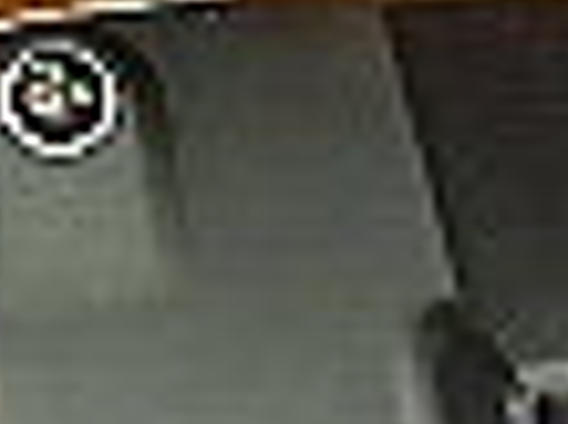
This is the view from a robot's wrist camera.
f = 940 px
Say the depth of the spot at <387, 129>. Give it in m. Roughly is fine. 0.48
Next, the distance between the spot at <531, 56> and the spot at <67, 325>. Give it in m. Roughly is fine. 0.30
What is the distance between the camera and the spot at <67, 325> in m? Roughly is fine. 0.43
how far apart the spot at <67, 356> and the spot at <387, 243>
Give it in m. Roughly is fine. 0.16
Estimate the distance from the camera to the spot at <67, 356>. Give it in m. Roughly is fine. 0.42
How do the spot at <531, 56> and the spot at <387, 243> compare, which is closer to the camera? spot at <387, 243>
